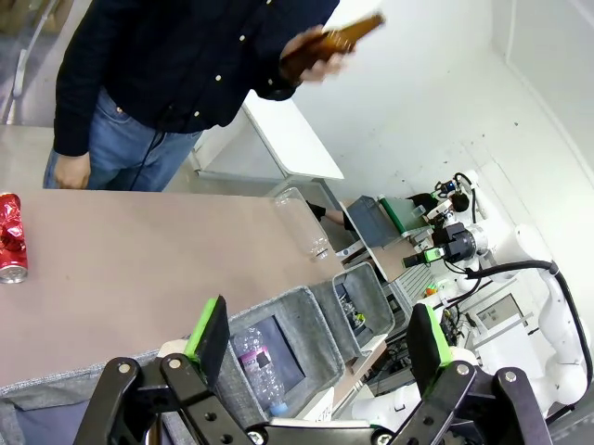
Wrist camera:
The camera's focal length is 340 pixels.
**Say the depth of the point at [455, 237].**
73.8 centimetres.

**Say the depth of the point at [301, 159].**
143.7 centimetres.

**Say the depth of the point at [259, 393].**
58.0 centimetres.

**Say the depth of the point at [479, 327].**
229.8 centimetres.

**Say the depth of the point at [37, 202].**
44.9 centimetres.

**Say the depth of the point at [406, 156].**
328.8 centimetres.

